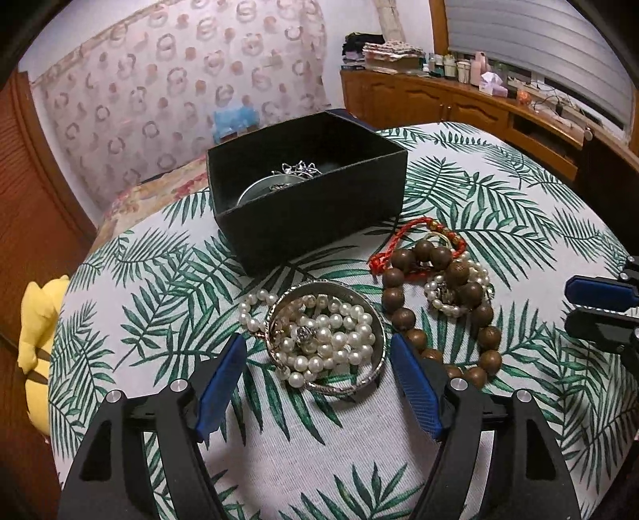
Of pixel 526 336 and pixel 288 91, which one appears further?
pixel 288 91

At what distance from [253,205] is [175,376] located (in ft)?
0.38

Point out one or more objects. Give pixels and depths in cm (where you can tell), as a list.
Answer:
- wooden sideboard [459,104]: 91.1 cm
- palm-leaf tablecloth [499,192]: 19.3 cm
- yellow plush toy [38,320]

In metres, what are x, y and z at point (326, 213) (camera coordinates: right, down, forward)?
(0.004, -0.037, 0.150)

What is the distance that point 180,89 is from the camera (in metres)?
1.21

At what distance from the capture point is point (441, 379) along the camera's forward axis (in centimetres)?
7.5

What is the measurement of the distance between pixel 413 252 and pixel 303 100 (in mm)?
2069

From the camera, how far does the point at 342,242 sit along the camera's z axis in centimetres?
17.4

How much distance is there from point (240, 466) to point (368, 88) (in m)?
2.07

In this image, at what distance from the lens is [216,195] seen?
5.88 inches

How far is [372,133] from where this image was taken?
0.17 m

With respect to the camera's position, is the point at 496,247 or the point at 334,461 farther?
the point at 496,247

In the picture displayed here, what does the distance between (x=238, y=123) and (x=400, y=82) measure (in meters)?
1.19

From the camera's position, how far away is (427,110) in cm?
112.9

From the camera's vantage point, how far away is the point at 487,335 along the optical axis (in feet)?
0.35

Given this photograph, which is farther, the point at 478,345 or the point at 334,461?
the point at 478,345

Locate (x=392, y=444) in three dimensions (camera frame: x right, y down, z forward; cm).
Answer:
(3.5, 8.1, 9.2)

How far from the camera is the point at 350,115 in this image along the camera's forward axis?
118.4 centimetres
